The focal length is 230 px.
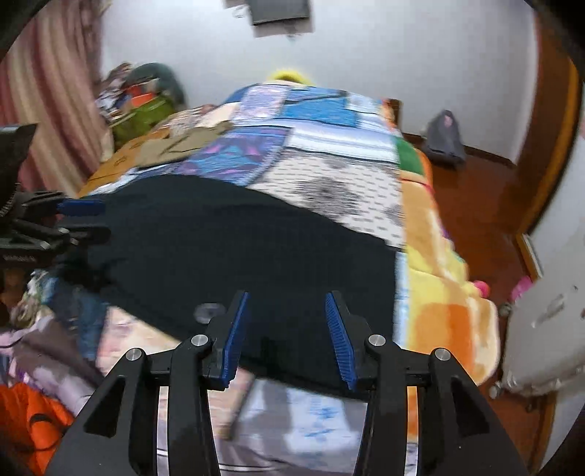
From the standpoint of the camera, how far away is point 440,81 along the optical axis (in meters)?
1.04

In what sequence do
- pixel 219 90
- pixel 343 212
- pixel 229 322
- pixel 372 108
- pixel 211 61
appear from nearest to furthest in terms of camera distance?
pixel 229 322 < pixel 343 212 < pixel 372 108 < pixel 211 61 < pixel 219 90

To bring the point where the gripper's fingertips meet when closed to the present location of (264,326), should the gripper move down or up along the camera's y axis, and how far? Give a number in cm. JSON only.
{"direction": "down", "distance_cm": 3.0}

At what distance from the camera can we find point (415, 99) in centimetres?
123.6

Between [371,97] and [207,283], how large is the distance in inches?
68.99

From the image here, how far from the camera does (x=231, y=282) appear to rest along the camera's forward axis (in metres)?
0.18

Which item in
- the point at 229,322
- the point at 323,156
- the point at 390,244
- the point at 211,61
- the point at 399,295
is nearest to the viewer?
the point at 229,322

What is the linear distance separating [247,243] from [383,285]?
0.15m

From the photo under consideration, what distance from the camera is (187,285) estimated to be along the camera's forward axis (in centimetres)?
17.3

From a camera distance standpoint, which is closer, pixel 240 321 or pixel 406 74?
pixel 240 321

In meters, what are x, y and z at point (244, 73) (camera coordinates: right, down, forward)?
(-0.319, -1.294, 1.351)

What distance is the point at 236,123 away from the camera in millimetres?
665

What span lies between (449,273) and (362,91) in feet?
5.32

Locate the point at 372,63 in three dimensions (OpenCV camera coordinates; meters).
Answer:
(0.603, -1.258, 1.119)

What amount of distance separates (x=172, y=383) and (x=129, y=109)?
1966 mm

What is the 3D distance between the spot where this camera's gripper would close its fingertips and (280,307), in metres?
0.06

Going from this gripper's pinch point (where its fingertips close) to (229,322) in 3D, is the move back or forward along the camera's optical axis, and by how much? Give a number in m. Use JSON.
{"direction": "back", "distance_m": 0.044}

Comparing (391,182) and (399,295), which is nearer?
(399,295)

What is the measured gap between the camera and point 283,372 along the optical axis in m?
0.16

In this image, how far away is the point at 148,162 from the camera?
1.810ft

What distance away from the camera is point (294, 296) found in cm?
19.3

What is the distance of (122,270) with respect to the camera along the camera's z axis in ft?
0.58

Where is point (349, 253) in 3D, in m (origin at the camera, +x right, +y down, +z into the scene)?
(0.069, 0.011, 0.240)

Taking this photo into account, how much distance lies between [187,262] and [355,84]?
1.71 meters

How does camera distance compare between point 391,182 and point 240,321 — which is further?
point 391,182

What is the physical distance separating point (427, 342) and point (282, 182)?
29.7cm

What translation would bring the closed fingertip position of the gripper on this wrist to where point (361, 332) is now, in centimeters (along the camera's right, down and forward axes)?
(2.8, -0.2, -4.9)
